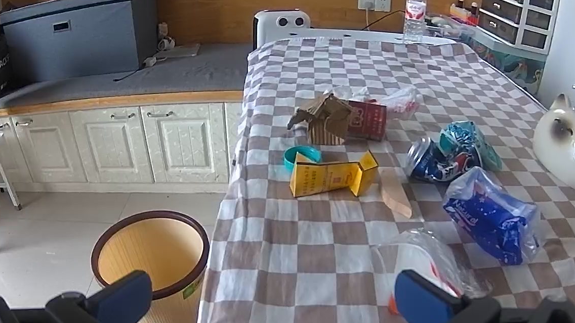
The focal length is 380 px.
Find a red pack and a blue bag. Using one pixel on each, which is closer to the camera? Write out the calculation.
Red pack: pixel (367, 118), depth ≈ 57.8 cm
Blue bag: pixel (488, 217), depth ≈ 39.8 cm
Compare the depths: 39.8 < 57.8
Closer: blue bag
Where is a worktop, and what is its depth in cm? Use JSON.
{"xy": [319, 275], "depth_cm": 35.8}
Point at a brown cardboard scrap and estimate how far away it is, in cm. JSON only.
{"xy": [326, 118], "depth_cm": 52.8}
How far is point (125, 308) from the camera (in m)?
0.11
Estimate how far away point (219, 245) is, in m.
0.39
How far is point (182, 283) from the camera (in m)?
0.65
